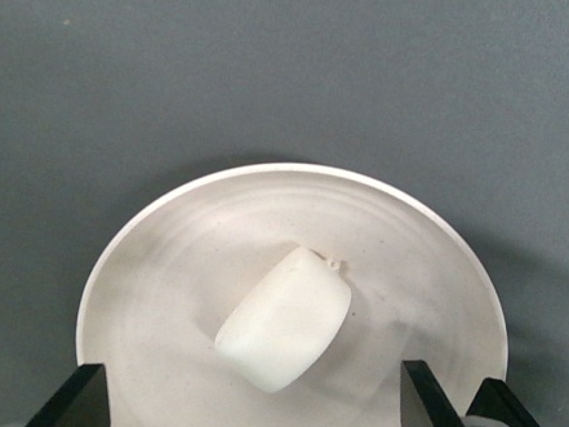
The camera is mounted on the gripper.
> The plate at 155,278 from the bun at 284,334, distance? I need it in meters. Digits only.
0.065
> Between the spot at 243,425 and the bun at 284,334, which is at greater depth?
spot at 243,425
> Camera distance of the plate at 155,278? I need it in meters. Digits only.
0.233
> Which is at a greater distance from the camera, the spot at 432,226 or the spot at 147,338?
spot at 147,338
> What is the Euclidean distance between the spot at 147,338 and the spot at 243,425? I need it in meters. Digits only.
0.070
